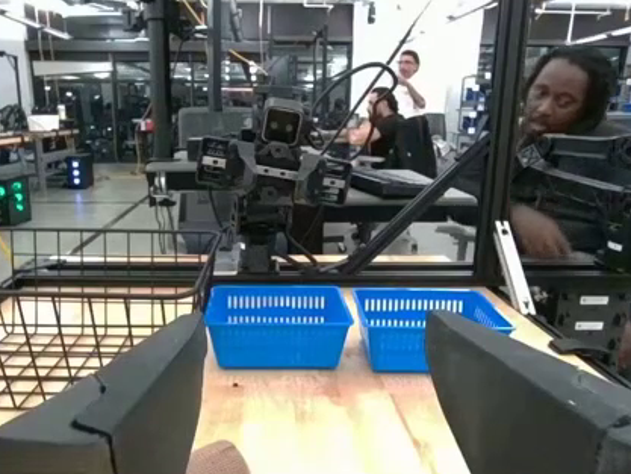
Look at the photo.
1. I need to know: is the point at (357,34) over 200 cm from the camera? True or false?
True.
